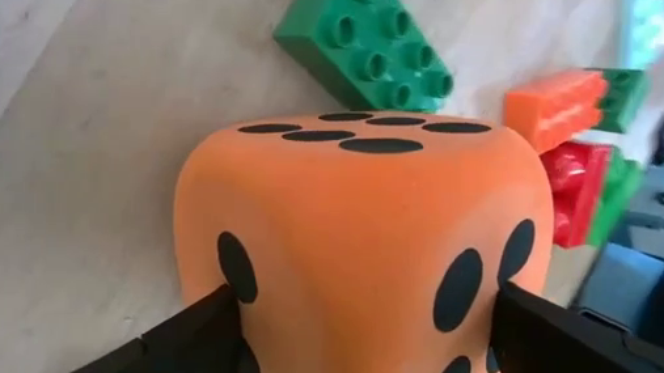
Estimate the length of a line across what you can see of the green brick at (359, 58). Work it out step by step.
Actual size ≈ 3.5 cm
Opposite edges: (328, 91), (405, 11)
Apparent size = √((405 − 328)² + (91 − 11)²) = 111 px
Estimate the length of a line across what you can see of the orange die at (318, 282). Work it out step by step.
Actual size ≈ 9.9 cm
Opposite edges: (182, 282), (542, 282)
Apparent size = 542 − 182 = 360 px
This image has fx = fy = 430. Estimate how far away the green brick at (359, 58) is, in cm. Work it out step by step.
Depth = focal length × actual size ÷ apparent size = 430 × 3.5 ÷ 111 = 13.6 cm
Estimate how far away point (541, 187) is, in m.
0.099
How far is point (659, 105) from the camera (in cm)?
36.1
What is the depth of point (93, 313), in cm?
12.6
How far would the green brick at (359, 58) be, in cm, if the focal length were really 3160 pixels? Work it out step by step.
Depth = focal length × actual size ÷ apparent size = 3160 × 3.5 ÷ 111 = 99.6 cm
